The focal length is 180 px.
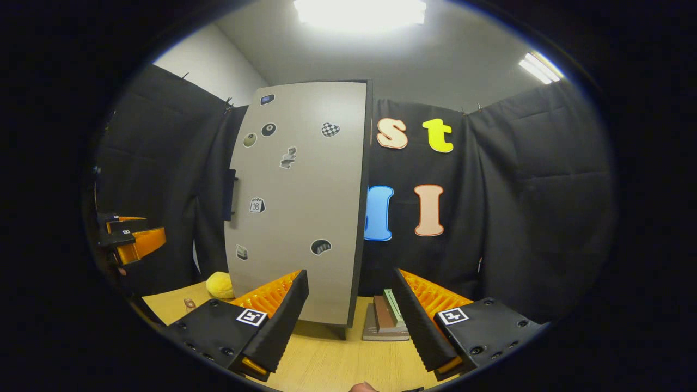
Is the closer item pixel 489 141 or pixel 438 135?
pixel 489 141

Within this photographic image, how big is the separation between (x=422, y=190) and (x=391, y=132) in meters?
0.391

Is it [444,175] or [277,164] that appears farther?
[444,175]

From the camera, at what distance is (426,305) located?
8.5 cm

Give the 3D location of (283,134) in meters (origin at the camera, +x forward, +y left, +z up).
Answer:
(0.321, 0.137, 0.156)

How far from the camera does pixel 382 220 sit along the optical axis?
0.830m

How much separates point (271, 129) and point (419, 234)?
806mm

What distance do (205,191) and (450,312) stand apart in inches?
43.03

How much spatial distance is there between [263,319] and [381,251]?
2.710ft

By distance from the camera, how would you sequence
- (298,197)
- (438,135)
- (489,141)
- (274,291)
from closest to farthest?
1. (274,291)
2. (298,197)
3. (489,141)
4. (438,135)

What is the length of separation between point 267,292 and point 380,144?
902 millimetres

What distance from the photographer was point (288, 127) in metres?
0.322

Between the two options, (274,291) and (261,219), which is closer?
(274,291)

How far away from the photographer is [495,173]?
619 mm

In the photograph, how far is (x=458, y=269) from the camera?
2.384ft

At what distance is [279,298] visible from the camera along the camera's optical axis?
9.7cm

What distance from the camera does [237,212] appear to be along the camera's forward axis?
1.036ft

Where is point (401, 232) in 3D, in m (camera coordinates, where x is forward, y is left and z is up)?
(0.829, -0.260, -0.183)

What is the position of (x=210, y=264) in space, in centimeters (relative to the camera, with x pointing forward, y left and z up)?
(65.1, 75.3, -39.8)

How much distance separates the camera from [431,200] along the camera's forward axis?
2.678 ft

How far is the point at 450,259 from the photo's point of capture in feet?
2.492

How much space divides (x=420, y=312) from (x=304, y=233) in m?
0.260

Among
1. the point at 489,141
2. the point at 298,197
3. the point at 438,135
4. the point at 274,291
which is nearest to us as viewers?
the point at 274,291
